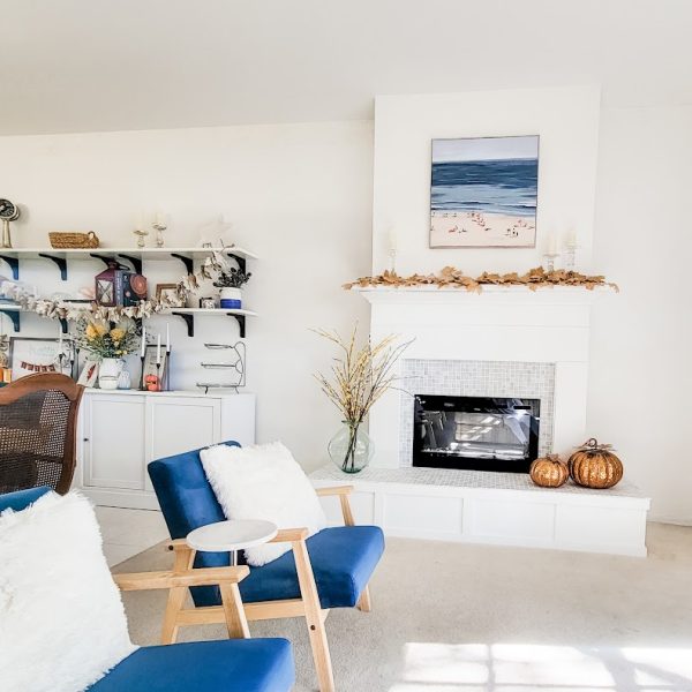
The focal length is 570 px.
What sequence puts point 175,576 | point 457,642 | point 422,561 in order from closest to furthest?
point 175,576 → point 457,642 → point 422,561

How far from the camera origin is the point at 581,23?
290 cm

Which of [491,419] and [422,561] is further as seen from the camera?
[491,419]

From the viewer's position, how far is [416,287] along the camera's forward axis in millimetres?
3635

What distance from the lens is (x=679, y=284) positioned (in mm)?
3834

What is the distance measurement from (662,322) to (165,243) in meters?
3.67

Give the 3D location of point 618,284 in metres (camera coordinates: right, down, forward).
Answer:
(1.87, -0.42, 3.90)

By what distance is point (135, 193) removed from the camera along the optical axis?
178 inches

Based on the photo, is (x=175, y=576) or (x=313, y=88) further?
(x=313, y=88)

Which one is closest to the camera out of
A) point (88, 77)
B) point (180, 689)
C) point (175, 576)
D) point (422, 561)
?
point (180, 689)

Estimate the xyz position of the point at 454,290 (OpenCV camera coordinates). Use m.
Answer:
(0.69, -0.35, 3.58)

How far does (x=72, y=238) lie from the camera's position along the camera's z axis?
4.26m

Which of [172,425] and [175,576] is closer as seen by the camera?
[175,576]

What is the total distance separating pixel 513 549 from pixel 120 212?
149 inches

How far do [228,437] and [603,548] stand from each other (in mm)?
2471

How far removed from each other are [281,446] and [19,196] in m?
3.63

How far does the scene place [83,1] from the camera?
2.78 m

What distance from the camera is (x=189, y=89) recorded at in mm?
3760

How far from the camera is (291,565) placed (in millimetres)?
2059

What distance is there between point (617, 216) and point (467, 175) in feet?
3.55

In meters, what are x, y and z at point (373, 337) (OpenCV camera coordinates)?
(0.19, -0.06, 3.90)

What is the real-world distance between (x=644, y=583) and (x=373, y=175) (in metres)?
3.06

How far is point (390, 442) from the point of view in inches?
152
